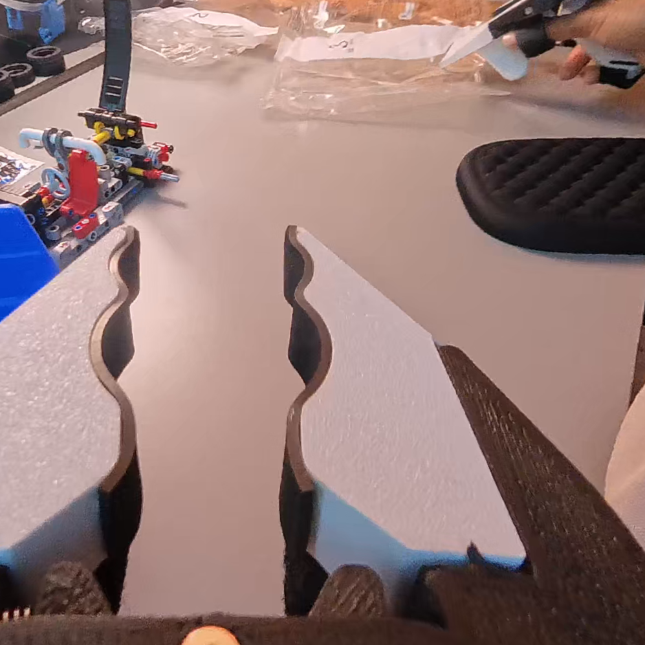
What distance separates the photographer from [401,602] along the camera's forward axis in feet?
0.234

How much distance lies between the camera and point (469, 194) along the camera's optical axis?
42.1 centimetres

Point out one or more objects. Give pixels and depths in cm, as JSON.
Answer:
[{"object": "black chair armrest", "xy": [612, 196], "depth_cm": 40.9}, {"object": "partly built Lego chassis", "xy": [101, 171], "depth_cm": 39.7}, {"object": "grey table", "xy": [269, 139], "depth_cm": 49.5}, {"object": "bags", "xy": [362, 53], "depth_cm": 61.3}]

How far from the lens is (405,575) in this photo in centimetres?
6.9

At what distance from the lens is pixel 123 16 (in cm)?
37.8

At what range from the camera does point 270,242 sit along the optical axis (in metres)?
0.387

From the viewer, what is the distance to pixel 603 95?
57.2 cm

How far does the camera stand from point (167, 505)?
0.811ft

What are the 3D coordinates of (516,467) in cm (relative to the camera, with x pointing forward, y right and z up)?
(8.1, 2.4, -1.8)

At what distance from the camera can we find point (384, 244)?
1.294 feet

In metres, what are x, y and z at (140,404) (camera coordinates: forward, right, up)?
(0.284, -0.099, -0.042)
